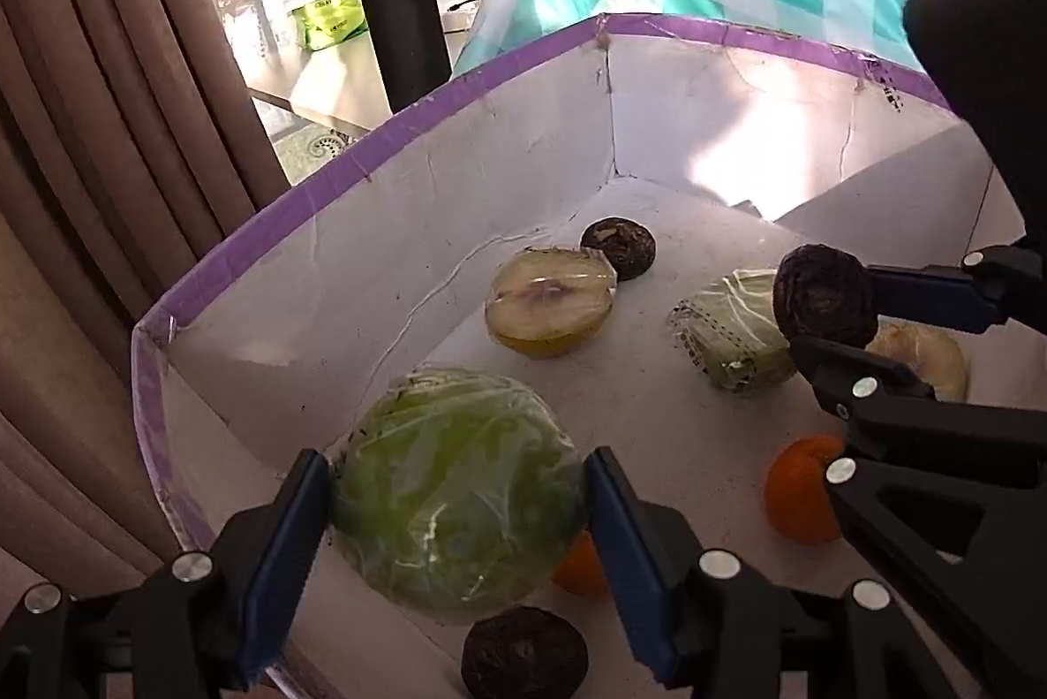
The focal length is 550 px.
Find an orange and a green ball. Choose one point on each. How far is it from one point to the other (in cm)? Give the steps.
Orange: pixel (796, 500), depth: about 15.7 cm
Green ball: pixel (458, 492), depth: about 9.7 cm
Difference in the image plane: about 12.2 cm
Depth difference = 15.7 - 9.7 = 6.0 cm
Straight-line distance = sqrt(difference in the image plane^2 + depth difference^2) = sqrt(12.2^2 + 6.0^2) = 13.6 cm
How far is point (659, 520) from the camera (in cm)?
8.7
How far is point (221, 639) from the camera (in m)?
0.062
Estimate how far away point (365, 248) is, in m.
0.234
